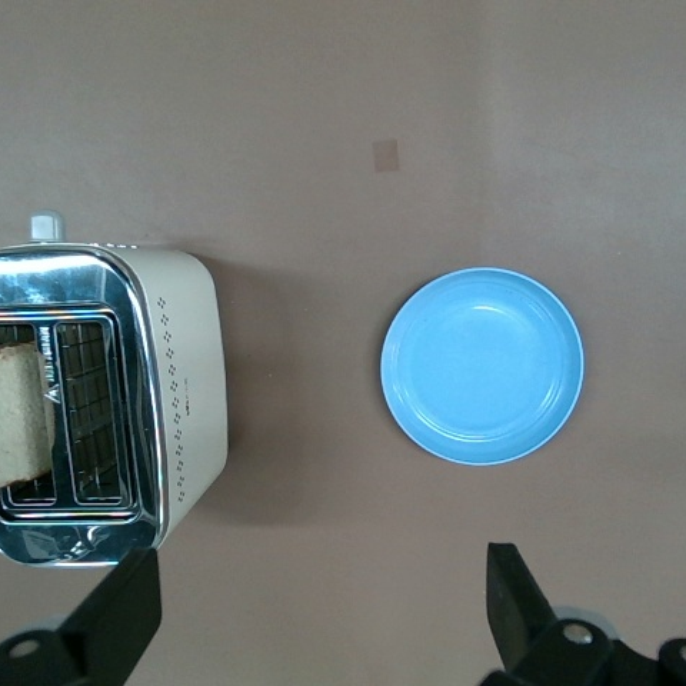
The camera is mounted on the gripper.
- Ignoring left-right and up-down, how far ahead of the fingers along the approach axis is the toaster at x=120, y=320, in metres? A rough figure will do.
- approximately 0.24 metres
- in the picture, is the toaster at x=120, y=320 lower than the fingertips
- no
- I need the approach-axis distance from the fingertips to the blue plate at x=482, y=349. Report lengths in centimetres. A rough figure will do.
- approximately 40 centimetres
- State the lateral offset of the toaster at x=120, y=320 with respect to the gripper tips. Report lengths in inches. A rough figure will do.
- 6 inches left
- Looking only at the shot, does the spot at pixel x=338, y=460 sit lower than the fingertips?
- no
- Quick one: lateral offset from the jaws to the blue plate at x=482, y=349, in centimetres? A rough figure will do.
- 13 centimetres right
